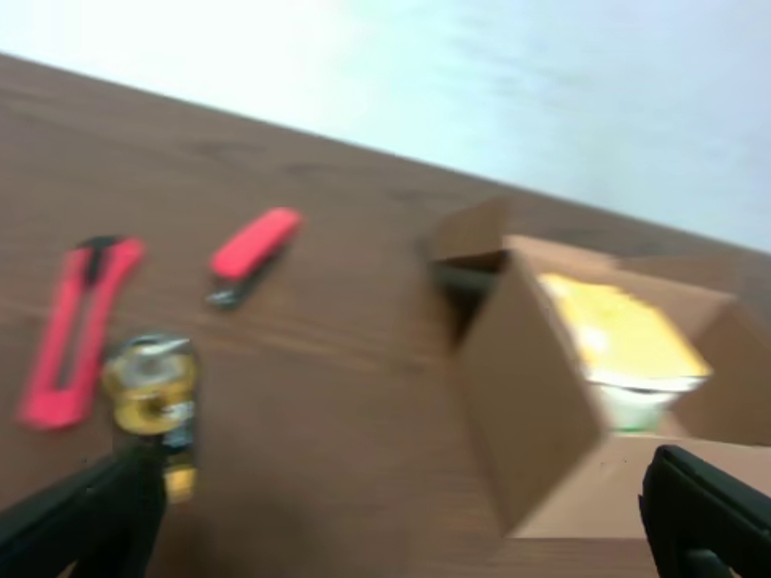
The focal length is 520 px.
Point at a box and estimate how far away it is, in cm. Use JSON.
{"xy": [760, 423], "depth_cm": 34.2}
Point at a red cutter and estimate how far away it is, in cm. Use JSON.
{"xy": [103, 257], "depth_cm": 32.5}
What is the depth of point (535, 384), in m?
0.279
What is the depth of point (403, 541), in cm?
26.1
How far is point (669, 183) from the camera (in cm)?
71.5
